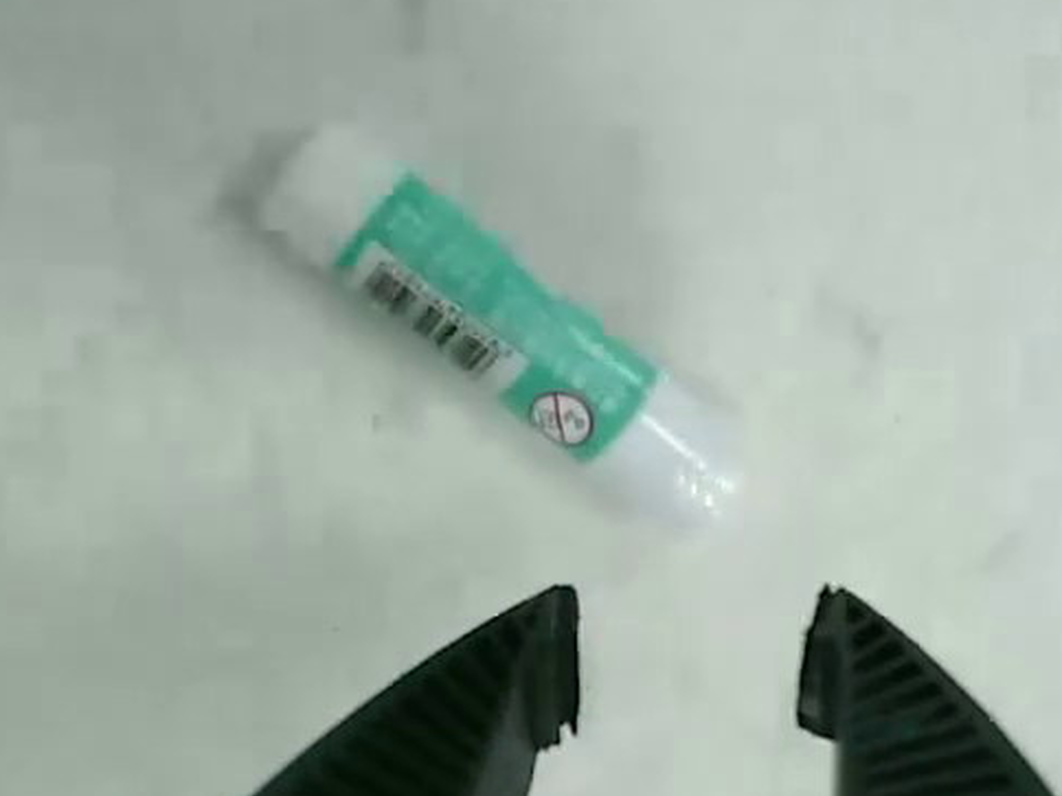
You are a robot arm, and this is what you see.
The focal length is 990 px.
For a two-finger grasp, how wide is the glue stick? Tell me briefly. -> Around 1.8 centimeters, I'd say.
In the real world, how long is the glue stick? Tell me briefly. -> It's about 8.9 centimeters long.
